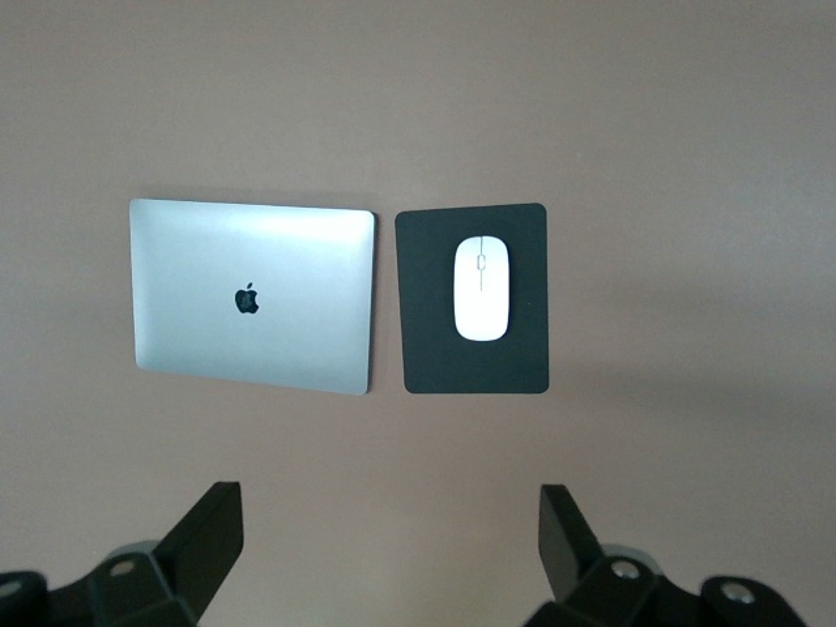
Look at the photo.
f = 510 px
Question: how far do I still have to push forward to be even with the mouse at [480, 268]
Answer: Around 38.5 cm

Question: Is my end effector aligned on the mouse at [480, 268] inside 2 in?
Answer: No

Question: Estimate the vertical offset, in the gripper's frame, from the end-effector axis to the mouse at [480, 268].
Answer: Up: 8.3 cm

